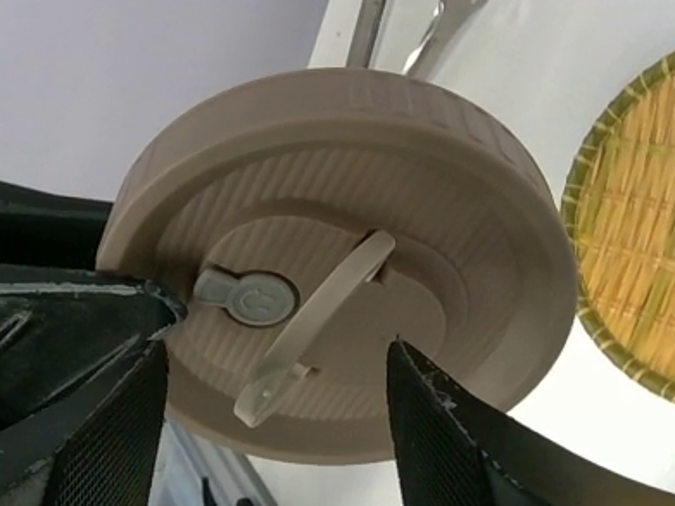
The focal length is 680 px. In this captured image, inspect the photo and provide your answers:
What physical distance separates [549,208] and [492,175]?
15 mm

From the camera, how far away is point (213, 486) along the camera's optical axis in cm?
71.0

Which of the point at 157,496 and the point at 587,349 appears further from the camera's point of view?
the point at 157,496

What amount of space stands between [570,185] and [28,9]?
0.458 meters

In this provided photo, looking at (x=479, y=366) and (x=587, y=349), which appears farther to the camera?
(x=587, y=349)

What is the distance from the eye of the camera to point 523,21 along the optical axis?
44.6 cm

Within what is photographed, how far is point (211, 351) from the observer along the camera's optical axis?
170 millimetres

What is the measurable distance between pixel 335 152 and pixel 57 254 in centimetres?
8.7

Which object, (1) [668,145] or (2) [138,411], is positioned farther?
(1) [668,145]

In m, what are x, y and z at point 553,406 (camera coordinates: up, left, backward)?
(-0.090, -0.125, -0.403)

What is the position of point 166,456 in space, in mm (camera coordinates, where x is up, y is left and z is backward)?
(-247, 208, -805)

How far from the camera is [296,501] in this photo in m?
0.597

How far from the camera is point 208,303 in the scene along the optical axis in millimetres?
157

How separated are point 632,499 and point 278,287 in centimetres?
10.0

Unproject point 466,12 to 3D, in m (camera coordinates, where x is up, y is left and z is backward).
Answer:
(0.168, -0.090, -0.480)

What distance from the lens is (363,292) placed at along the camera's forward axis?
0.519 ft

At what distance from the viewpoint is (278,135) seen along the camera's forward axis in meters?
0.132

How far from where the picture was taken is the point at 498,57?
1.513 feet

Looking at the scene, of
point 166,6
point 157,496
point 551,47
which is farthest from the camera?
point 157,496

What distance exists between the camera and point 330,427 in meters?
0.185

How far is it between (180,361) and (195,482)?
0.623m

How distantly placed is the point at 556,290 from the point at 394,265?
38 millimetres

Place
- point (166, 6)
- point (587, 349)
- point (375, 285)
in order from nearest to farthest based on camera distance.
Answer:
point (375, 285), point (587, 349), point (166, 6)
